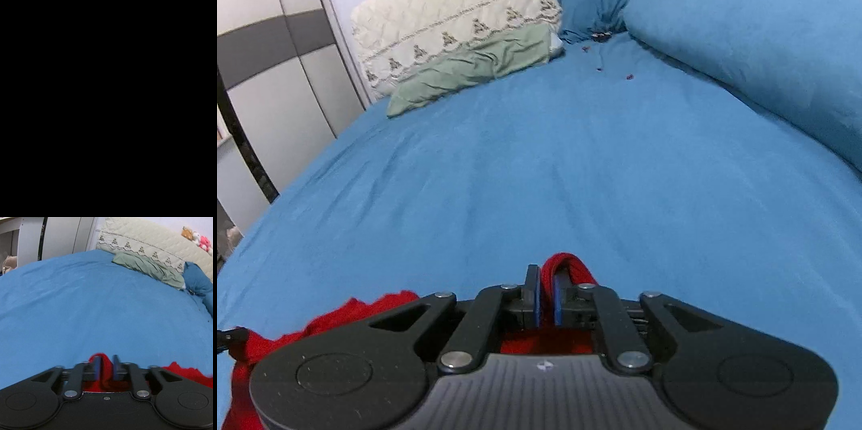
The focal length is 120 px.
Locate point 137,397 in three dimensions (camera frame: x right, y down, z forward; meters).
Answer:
(0.017, 0.040, 0.055)

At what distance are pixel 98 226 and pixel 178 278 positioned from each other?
1126 millimetres

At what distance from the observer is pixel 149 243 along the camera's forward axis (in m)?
1.001

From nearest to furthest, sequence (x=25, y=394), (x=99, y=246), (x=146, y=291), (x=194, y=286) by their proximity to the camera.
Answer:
1. (x=25, y=394)
2. (x=146, y=291)
3. (x=194, y=286)
4. (x=99, y=246)

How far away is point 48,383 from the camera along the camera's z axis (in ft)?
0.214

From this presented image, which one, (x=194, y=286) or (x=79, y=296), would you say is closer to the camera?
(x=79, y=296)

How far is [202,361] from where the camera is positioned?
25.8cm

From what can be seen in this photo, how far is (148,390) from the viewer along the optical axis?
6.0 centimetres

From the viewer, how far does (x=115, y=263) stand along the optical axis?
0.829 meters

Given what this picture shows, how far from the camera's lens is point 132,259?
0.828 metres

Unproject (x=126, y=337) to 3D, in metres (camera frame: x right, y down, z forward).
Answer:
(0.043, 0.030, 0.256)

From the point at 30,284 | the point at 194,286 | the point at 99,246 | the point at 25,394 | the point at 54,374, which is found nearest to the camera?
the point at 25,394

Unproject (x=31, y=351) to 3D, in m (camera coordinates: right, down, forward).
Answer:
(-0.125, 0.045, 0.169)

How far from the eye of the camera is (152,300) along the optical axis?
461mm

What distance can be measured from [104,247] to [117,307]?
1.095m

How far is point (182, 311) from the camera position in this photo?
48.1 cm

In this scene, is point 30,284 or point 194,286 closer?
point 30,284

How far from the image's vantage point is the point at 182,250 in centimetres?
93.1

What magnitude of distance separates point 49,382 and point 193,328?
50.3cm

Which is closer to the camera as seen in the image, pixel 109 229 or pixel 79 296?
pixel 79 296

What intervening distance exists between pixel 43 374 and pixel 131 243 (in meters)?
1.339

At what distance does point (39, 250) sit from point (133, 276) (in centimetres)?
66.5

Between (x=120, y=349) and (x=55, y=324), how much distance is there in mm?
139
